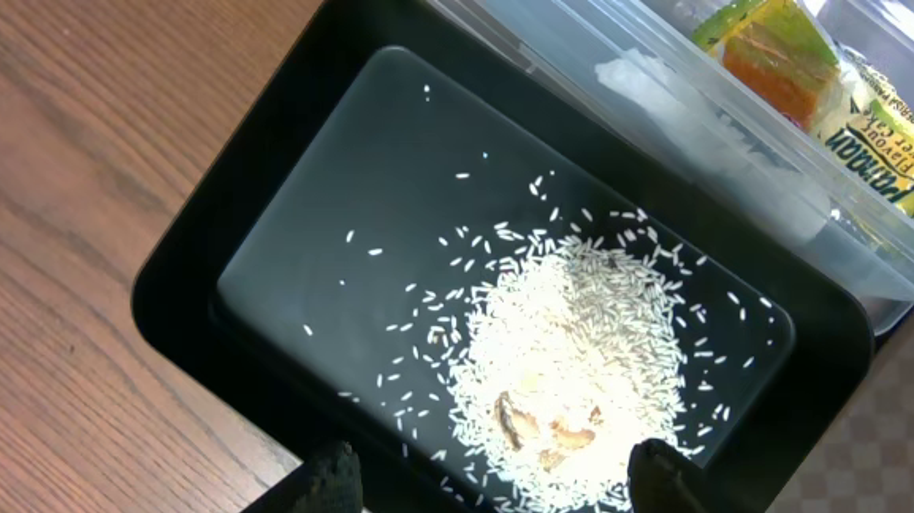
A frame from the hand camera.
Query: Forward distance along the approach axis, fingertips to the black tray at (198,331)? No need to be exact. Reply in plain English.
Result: Estimated 0.14 meters.
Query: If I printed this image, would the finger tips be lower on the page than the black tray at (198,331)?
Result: Yes.
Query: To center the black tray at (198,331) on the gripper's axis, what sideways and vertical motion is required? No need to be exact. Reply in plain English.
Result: Move 0.14 meters left and 0.06 meters down.
